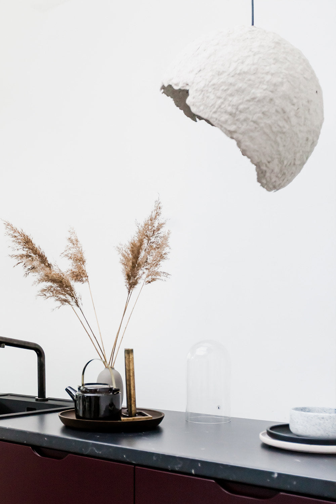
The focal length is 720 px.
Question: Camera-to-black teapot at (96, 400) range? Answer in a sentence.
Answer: It's 2.38m away.

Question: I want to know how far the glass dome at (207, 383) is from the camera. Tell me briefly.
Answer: Around 2.67m.

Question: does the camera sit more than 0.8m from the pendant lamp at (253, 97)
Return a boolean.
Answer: true

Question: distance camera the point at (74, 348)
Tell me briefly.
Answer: Looks like 3.29m.

